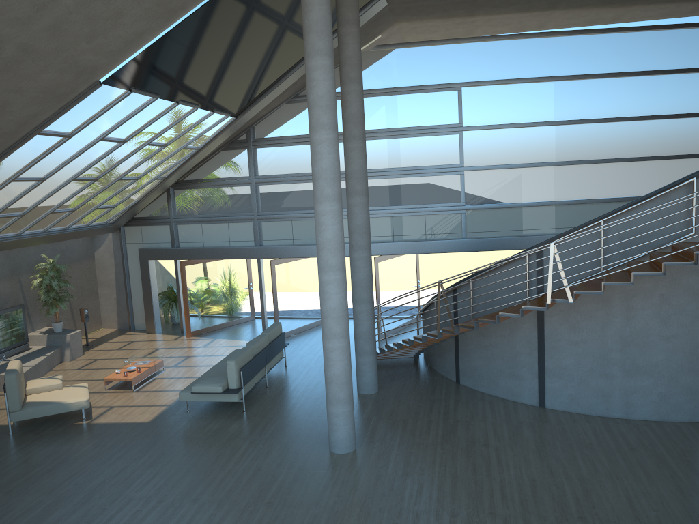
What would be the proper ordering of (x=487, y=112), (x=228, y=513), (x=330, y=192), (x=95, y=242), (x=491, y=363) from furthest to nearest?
(x=95, y=242)
(x=487, y=112)
(x=491, y=363)
(x=330, y=192)
(x=228, y=513)

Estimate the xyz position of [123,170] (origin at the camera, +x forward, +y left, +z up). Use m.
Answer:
(12.18, 4.55, 1.85)

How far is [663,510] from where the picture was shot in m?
6.56

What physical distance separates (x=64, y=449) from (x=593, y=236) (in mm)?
8409

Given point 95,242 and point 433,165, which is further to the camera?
point 95,242

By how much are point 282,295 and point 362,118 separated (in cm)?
594

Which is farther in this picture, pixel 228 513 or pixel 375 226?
pixel 375 226

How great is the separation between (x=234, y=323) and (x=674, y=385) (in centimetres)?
1107

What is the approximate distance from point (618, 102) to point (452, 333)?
25.5 ft

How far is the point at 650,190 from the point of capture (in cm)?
1372

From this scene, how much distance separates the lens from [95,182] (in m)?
11.9

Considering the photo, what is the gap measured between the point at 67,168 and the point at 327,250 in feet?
17.6

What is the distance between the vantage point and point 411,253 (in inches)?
547

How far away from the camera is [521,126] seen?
13.5 metres

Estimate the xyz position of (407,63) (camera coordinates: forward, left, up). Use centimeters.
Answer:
(1362, -131, 448)

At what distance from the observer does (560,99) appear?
530 inches

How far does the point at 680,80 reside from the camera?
13.4 meters

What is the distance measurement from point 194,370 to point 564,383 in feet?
24.0

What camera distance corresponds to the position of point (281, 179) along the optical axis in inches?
571

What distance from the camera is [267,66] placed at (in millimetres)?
11260

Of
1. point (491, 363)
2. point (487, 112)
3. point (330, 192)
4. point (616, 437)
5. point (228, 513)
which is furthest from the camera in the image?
point (487, 112)

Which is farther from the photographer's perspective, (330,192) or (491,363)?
(491,363)

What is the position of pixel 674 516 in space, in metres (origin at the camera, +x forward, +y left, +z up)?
(6.42, -3.44, -2.70)
